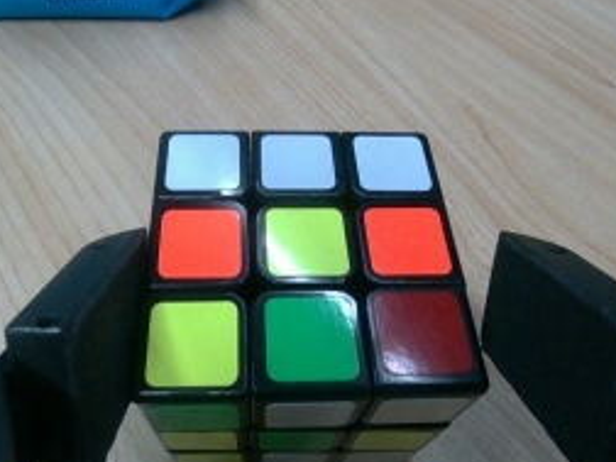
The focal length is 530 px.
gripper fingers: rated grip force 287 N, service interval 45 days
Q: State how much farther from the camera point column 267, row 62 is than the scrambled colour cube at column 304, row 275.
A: 12.5 centimetres
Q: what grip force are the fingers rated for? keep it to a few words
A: rated for 287 N
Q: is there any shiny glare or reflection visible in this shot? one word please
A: yes
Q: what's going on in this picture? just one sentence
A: a scrambled colour puzzle cube sits between two dark gripper fingers on a light wood-grain surface.
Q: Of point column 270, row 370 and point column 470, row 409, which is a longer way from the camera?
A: point column 470, row 409
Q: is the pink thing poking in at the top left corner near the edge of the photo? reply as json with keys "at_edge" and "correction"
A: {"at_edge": true, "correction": "the thing at the top left is blue, not pink"}
